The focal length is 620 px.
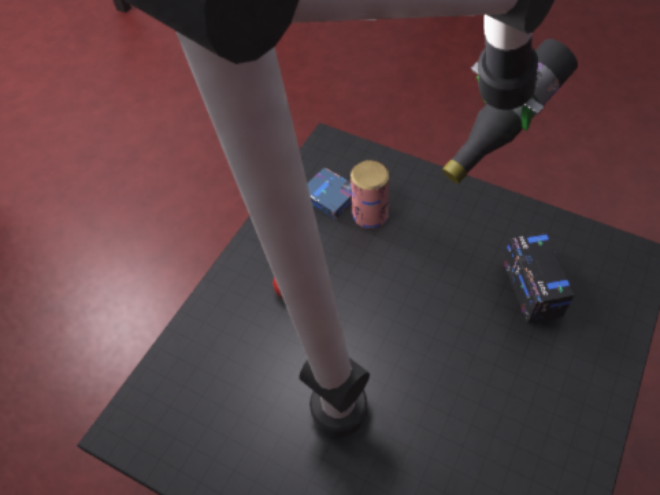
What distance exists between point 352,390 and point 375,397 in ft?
0.516

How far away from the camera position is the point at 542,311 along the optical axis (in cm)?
99.3

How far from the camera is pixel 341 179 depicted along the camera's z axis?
118.8 centimetres

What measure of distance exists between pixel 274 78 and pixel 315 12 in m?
0.045

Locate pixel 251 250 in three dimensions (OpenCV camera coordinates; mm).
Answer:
(-142, 6, 1141)

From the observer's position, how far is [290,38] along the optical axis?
2465mm

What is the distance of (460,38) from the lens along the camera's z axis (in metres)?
2.411

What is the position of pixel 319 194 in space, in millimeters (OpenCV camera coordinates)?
(-19, -99, 1171)

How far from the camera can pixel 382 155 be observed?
125.0 centimetres

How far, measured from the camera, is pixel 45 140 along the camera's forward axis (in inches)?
87.65

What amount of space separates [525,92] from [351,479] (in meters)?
0.586

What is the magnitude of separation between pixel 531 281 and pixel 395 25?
1.773 meters

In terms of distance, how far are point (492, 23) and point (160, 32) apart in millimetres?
2190

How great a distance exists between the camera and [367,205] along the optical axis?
1.090m

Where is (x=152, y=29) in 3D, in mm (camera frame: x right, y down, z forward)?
(-716, -884, 2543)

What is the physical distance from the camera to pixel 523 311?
3.380ft

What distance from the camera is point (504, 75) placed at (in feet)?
2.275
